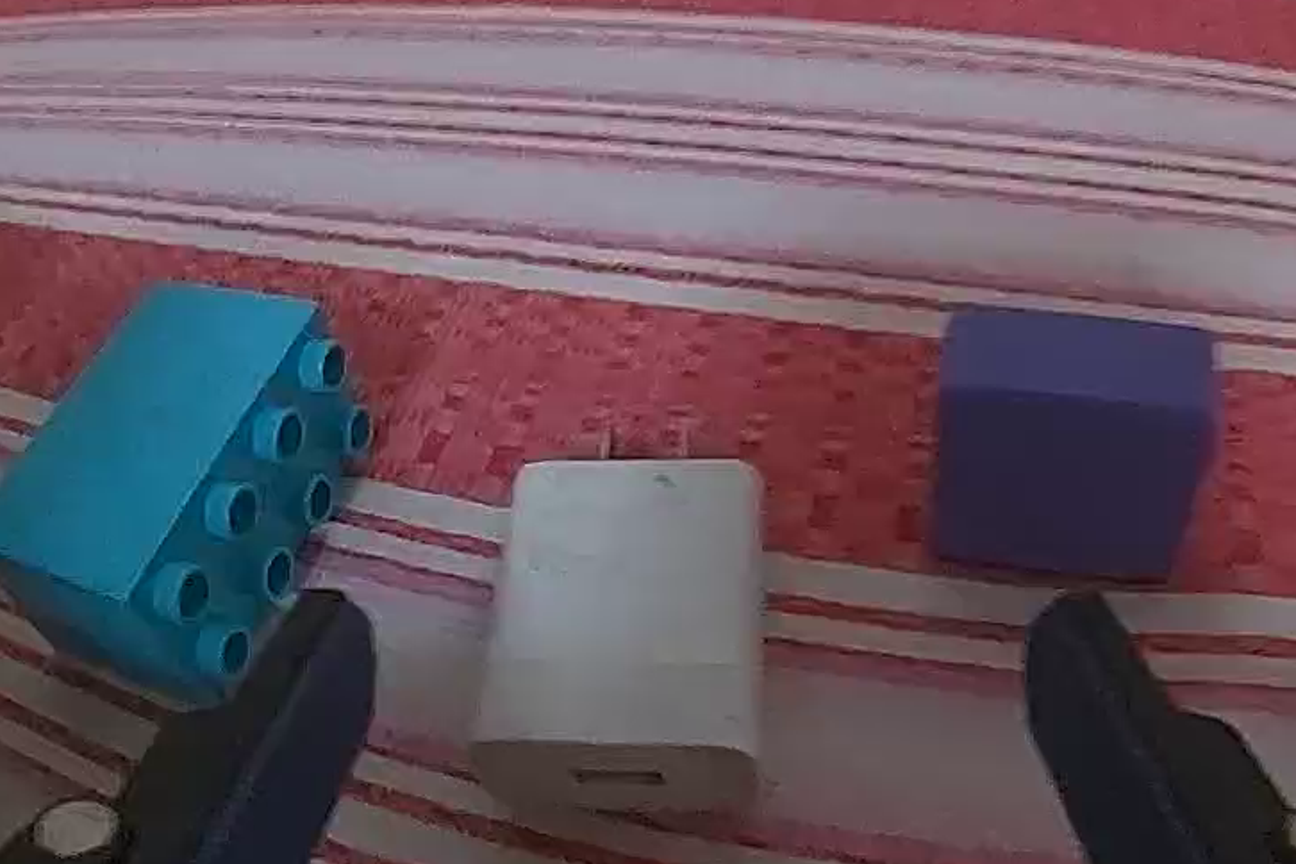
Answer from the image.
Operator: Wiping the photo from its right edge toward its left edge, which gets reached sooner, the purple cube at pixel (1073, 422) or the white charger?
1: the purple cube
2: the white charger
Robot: 1
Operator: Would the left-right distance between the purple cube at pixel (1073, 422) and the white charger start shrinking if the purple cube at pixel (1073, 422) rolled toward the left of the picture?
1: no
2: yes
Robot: 2
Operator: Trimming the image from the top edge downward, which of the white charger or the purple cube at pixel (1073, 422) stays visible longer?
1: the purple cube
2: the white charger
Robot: 2
